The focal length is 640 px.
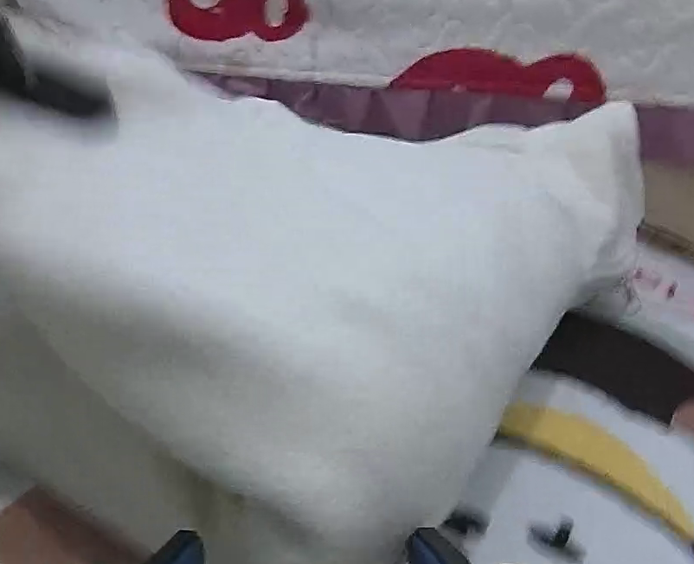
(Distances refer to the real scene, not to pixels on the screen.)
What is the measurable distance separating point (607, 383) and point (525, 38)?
314 millimetres

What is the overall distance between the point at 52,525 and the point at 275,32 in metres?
0.544

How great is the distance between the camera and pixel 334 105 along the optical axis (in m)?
0.606

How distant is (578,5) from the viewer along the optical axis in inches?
17.86

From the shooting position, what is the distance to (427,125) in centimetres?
56.2

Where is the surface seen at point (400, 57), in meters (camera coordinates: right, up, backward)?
(0.049, 0.204, -0.558)

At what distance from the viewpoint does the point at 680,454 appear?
0.258 metres

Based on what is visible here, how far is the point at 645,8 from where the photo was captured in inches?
16.69

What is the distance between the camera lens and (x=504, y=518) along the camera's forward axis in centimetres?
22.0

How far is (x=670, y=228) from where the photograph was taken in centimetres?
47.8

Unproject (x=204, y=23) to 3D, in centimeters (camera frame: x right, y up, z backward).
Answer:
(-15.1, 29.2, -66.8)

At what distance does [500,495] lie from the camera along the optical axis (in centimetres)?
23.0

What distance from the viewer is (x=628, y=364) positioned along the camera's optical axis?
0.313 metres

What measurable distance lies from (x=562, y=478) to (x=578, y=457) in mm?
14

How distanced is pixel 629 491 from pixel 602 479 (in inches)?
0.50

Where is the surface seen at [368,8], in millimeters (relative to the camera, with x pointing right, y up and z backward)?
(22, 254, -559)
